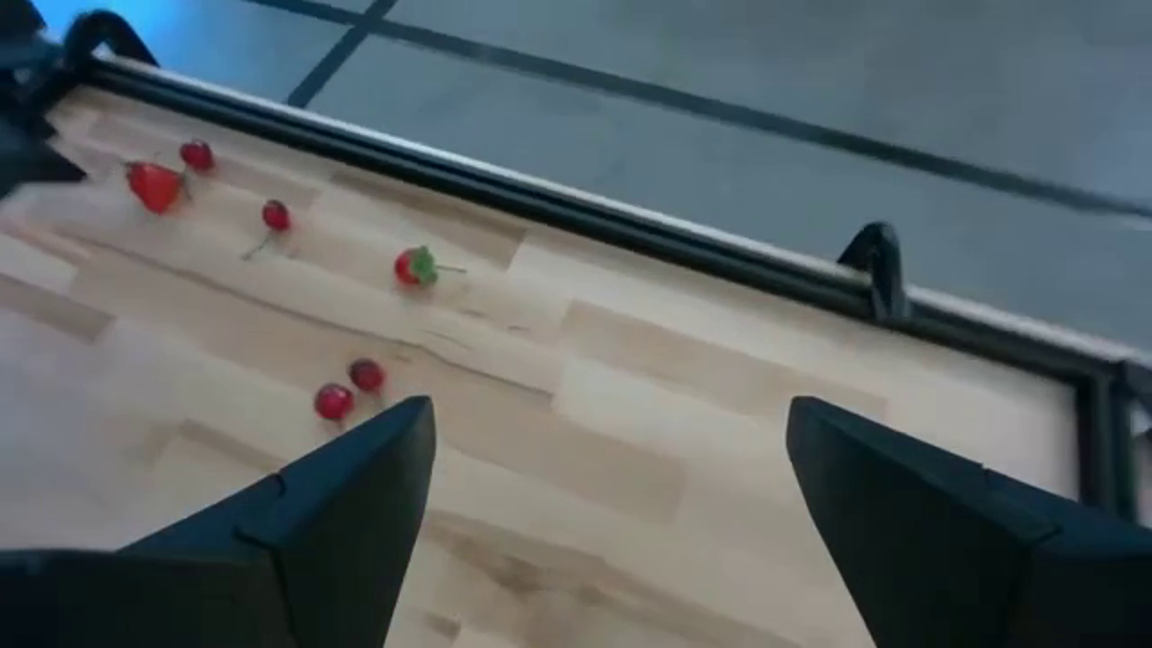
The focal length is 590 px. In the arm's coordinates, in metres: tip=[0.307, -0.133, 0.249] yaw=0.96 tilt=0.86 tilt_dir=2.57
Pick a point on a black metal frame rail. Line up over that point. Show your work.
Black metal frame rail: pixel (1109, 384)
Spot straight below the gripper: (612, 569)
Error right in the image ≈ 0.324 m
Error up in the image ≈ 0.109 m
Image right, in the arm's axes = (cos(yaw), sin(yaw)) = (cos(0.96), sin(0.96)) = (0.574, 0.819)
Image up, in the arm's axes = (-sin(yaw), cos(yaw)) = (-0.819, 0.574)
Move = error right × image right + error up × image up = 0.324 × (0.574, 0.819) + 0.109 × (-0.819, 0.574) = (0.097, 0.328) m
Target = tip + move = (0.307, -0.133) + (0.097, 0.328) = (0.404, 0.195) m
Length of the move = √(0.097² + 0.328²) = 0.342 m
Lined up before the move (within 0.02 m)? 0.342 ≥ 0.02, so no
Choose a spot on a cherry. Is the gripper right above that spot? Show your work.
Cherry: pixel (333, 402)
Spot straight below the gripper: (612, 569)
Error right in the image ≈ -0.174 m
Error up in the image ≈ 0.095 m
Image right, in the arm's axes = (cos(yaw), sin(yaw)) = (cos(0.96), sin(0.96)) = (0.574, 0.819)
Image up, in the arm's axes = (-sin(yaw), cos(yaw)) = (-0.819, 0.574)
Move = error right × image right + error up × image up = -0.174 × (0.574, 0.819) + 0.095 × (-0.819, 0.574) = (-0.178, -0.088) m
Target = tip + move = (0.307, -0.133) + (-0.178, -0.088) = (0.129, -0.221) m
Length of the move = √((-0.178)² + (-0.088)²) = 0.199 m
Lined up (within 0.02 m)? 0.199 ≥ 0.02, so no
